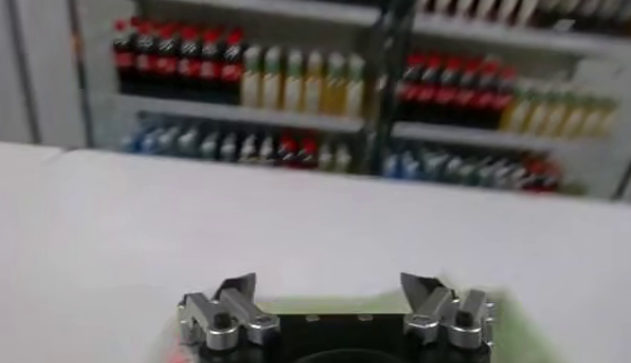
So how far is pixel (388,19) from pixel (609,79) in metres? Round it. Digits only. 1.0
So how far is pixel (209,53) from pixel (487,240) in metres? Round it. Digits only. 1.1
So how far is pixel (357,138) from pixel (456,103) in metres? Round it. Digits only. 0.4
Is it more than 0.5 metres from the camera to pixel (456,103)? Yes.
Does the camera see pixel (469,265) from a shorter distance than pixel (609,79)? Yes.
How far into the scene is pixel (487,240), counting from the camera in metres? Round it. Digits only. 0.5
